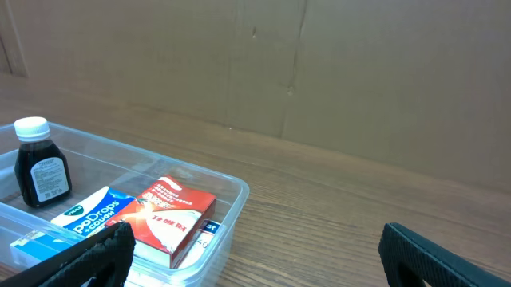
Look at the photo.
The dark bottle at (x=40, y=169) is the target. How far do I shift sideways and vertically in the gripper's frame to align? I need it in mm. Go 261 mm to the left and 89 mm down.
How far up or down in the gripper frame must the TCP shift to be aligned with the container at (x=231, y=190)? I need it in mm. In the gripper's own frame, the vertical correction needed to align with the container at (x=231, y=190) is 95 mm down.
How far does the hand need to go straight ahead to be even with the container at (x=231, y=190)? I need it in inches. 6.5 in forward.
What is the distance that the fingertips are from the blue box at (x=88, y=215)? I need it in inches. The blue box at (x=88, y=215) is 10.8 in away.
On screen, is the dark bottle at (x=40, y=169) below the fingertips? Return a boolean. False.
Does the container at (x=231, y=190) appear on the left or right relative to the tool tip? For the container at (x=231, y=190), it's left.
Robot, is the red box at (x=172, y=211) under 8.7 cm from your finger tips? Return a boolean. False
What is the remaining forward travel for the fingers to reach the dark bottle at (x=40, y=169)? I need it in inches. About 7.8 in along the axis.
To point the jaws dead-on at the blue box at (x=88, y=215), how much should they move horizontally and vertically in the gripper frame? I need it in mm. The in-plane displacement from the gripper axis to the blue box at (x=88, y=215) amounts to 187 mm to the left and 124 mm down.
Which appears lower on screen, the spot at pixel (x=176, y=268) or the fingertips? In the image, the spot at pixel (x=176, y=268) appears lower than the fingertips.
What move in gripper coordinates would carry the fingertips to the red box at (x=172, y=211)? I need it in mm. Measured from the fingertips in the gripper's own frame, the red box at (x=172, y=211) lies 81 mm to the left, 99 mm down and 134 mm forward.
